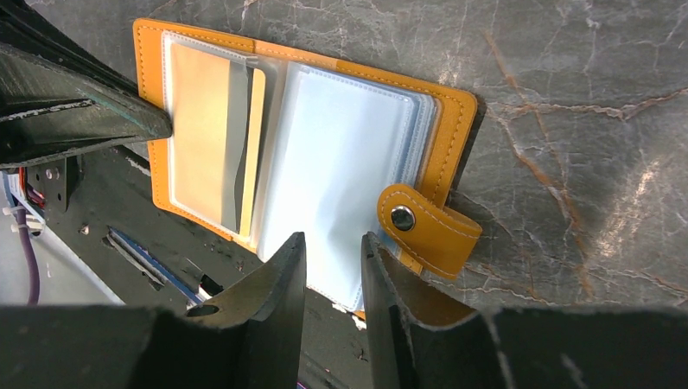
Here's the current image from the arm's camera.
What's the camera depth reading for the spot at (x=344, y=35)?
about 0.152 m
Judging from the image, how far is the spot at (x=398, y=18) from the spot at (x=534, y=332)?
about 0.132 m
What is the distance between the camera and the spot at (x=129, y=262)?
about 0.268 m
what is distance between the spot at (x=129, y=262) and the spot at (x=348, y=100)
about 0.219 m
